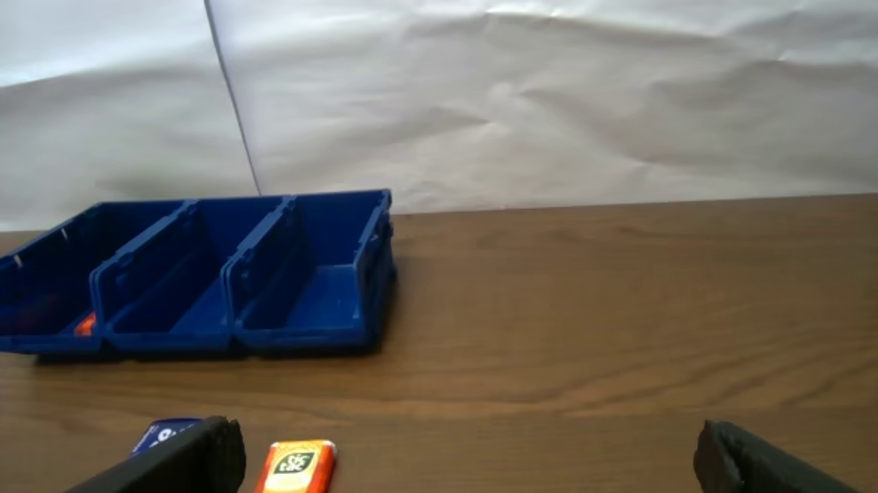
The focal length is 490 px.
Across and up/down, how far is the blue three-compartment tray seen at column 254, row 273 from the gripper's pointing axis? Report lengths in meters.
You'd move 0.173 meters to the left and 0.103 meters down.
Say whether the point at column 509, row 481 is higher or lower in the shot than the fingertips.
The point at column 509, row 481 is lower in the shot.
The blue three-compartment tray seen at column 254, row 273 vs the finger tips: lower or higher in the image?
The blue three-compartment tray seen at column 254, row 273 is higher in the image.
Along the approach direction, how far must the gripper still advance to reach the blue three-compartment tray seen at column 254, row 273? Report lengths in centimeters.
25.0 centimeters ahead.
